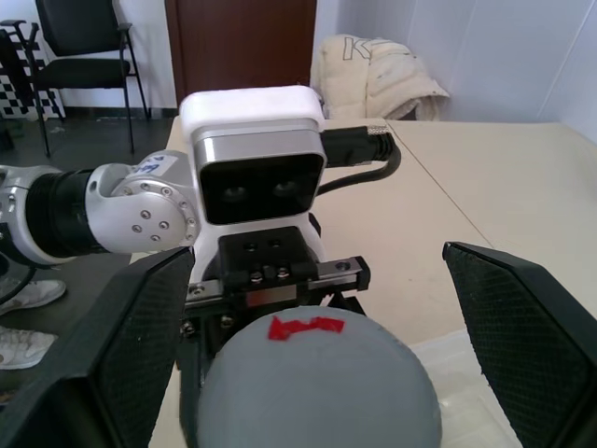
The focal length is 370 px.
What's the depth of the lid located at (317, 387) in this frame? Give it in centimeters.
Approx. 7.2 centimeters.
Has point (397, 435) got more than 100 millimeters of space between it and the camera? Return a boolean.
False
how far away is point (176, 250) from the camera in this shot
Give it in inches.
Approx. 3.6 inches.
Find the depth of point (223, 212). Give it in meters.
Approx. 0.135 meters.
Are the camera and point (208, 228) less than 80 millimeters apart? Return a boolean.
False
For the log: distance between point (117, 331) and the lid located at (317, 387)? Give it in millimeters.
Approx. 39 millimeters.
